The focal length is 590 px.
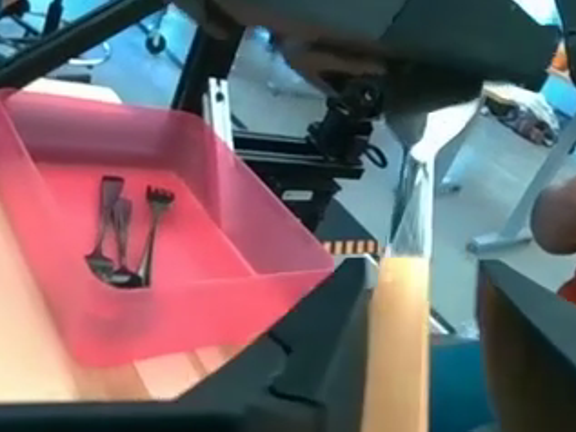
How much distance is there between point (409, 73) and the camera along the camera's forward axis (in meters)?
0.151

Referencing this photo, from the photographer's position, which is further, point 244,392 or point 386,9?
point 386,9

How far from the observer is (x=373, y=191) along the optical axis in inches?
117.77

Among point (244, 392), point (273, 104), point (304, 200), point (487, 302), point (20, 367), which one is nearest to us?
point (244, 392)

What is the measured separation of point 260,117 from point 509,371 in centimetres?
326.4

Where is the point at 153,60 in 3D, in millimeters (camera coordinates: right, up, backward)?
(-754, 889, -3444)

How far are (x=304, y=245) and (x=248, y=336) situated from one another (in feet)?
0.273

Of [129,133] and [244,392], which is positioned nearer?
[244,392]

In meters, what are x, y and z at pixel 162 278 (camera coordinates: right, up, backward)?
(-0.093, -0.047, -0.468)

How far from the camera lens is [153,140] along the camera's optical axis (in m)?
0.594

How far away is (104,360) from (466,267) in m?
2.447

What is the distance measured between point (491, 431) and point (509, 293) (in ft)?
1.066

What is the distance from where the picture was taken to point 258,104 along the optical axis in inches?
136.12

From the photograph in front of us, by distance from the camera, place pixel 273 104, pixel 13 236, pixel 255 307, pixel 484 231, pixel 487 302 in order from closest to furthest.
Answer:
pixel 487 302
pixel 255 307
pixel 13 236
pixel 484 231
pixel 273 104

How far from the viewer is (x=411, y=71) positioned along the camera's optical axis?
5.94 inches

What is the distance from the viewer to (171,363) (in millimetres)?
401

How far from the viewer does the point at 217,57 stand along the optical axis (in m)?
0.584

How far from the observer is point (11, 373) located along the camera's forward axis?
0.355m

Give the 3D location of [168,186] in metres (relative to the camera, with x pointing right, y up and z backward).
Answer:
(-0.113, 0.030, -0.587)

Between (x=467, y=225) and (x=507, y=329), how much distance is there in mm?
3072

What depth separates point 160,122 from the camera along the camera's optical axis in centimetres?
59.2

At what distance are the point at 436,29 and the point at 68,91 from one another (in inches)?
24.97
